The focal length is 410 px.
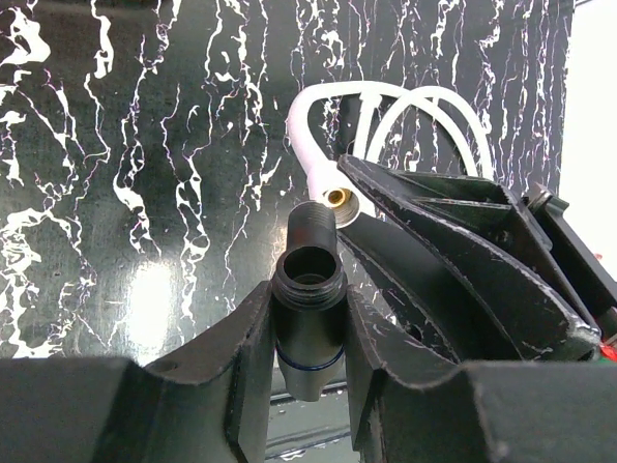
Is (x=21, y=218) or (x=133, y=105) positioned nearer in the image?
(x=21, y=218)

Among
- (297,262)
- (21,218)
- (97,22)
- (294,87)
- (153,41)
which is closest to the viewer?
(297,262)

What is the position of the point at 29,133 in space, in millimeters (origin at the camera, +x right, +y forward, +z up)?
(-221, 320, 78)

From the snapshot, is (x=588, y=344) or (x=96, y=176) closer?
(x=588, y=344)

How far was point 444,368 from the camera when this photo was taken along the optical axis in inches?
2.86

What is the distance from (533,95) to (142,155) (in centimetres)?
68.8

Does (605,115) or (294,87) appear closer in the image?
(294,87)

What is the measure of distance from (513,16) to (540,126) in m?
0.202

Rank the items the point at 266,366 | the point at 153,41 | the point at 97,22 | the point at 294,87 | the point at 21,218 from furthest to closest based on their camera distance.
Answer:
the point at 294,87 → the point at 153,41 → the point at 97,22 → the point at 21,218 → the point at 266,366

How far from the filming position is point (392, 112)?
52.4 cm

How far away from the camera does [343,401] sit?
512 millimetres

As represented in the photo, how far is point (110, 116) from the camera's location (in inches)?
13.82

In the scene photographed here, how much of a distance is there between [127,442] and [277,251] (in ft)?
1.366

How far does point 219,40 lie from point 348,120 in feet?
0.570

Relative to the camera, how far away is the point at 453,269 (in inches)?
6.07

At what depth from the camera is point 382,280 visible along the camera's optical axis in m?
0.181

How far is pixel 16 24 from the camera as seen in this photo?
1.025ft

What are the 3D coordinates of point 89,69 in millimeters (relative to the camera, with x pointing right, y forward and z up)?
(-185, 341, 136)

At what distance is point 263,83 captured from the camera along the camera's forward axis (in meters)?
0.429

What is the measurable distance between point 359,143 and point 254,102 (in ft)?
0.472

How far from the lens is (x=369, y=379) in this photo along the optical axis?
0.076 meters

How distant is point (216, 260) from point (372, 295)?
0.220 meters

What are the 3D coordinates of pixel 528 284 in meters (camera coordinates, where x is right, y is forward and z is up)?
(0.073, 0.133, -0.018)
